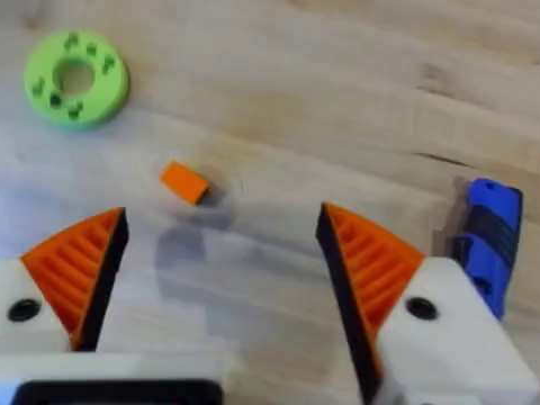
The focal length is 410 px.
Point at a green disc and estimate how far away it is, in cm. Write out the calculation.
Position in the image: (79, 110)
Edges: (24, 79), (127, 79)
Span in the image = 127 - 24 = 103 px
Physical span ≈ 9.1 cm
Distance from the camera = focal length × physical span / span in the image = 410 × 9.1 / 103 = 36.2 cm
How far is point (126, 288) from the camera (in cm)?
37.7
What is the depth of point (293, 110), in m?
0.384
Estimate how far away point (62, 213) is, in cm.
37.7
